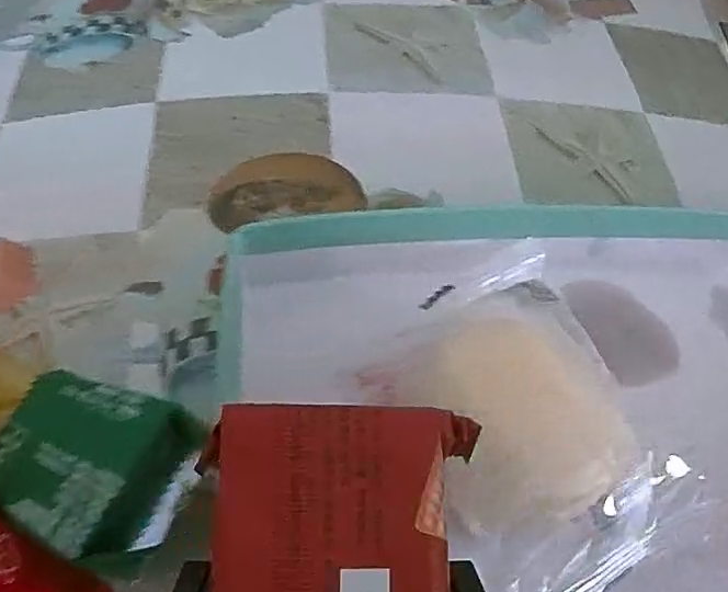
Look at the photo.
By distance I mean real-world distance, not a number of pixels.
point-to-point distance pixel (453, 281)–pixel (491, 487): 7.8 cm
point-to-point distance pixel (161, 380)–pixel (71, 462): 5.8 cm
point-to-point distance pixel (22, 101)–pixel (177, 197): 9.5 cm
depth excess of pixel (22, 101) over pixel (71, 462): 11.1 cm
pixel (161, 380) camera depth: 19.5 cm
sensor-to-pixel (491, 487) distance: 15.0 cm
